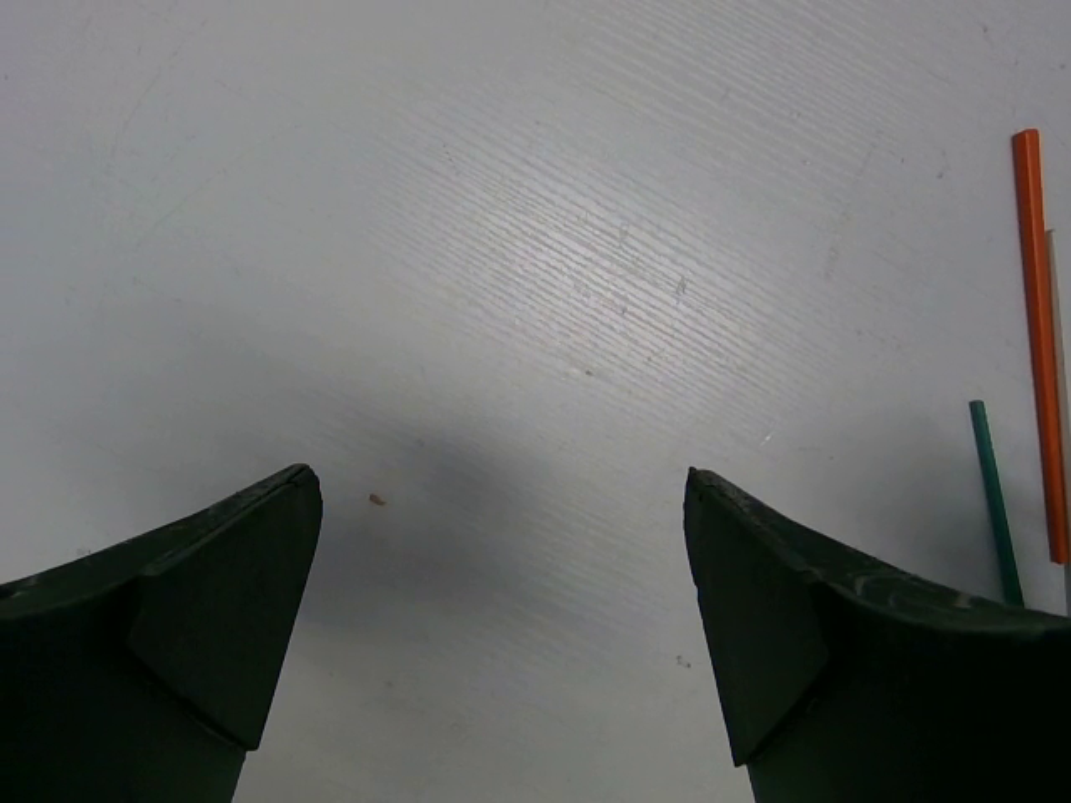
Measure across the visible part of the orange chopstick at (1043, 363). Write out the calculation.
True span ~ 18.5 cm
Edges: (1025, 131), (1059, 563)
Apparent span = sqrt((1059 - 1025)**2 + (563 - 131)**2) = 433 px
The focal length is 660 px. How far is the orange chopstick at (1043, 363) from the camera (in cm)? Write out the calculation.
Distance from the camera = focal length * true span / apparent span = 660 * 18.5 / 433 = 28.2 cm
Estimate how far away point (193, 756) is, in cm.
9.4
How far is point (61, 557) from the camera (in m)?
0.265
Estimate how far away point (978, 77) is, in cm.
26.7
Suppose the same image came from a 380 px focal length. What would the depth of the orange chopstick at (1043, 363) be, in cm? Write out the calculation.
Distance from the camera = focal length * true span / apparent span = 380 * 18.5 / 433 = 16.2 cm
